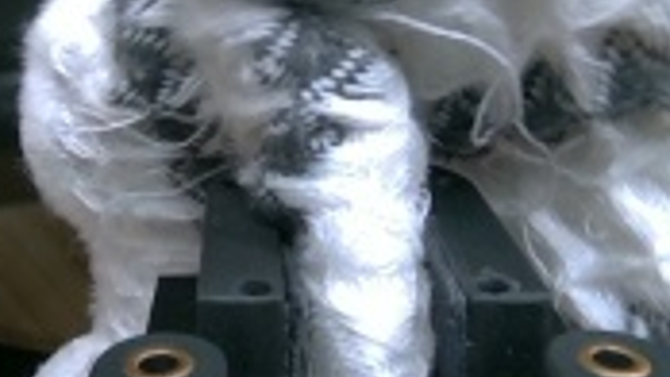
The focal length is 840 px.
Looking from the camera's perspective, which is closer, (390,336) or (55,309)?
(390,336)

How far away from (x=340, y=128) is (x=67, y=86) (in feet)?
0.10

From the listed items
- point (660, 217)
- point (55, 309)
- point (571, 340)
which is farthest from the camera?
point (55, 309)

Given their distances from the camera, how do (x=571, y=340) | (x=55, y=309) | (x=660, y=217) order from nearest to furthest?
(x=571, y=340) → (x=660, y=217) → (x=55, y=309)

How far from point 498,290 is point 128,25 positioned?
4.7cm

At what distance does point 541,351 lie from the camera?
0.246ft

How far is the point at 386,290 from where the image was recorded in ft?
0.27

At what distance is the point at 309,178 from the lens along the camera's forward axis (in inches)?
3.37

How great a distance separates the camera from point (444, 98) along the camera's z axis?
0.10 meters

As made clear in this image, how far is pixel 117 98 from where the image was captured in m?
0.09

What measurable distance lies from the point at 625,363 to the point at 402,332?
0.066ft

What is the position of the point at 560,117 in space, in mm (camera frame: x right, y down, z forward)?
(25, -8, 96)

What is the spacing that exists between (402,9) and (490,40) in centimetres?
1.1

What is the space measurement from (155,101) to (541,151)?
0.04 metres

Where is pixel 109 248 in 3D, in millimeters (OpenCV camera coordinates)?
(-27, 7, 97)

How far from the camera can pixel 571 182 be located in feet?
0.33

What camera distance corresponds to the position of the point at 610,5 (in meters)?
0.09

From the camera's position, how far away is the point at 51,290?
244 millimetres

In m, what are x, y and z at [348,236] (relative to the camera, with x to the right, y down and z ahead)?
(0.001, 0.005, 0.084)

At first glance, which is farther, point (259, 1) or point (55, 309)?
point (55, 309)

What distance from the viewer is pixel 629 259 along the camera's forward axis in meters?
0.10

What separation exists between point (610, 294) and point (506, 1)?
3.8 cm

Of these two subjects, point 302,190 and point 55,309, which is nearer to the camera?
point 302,190
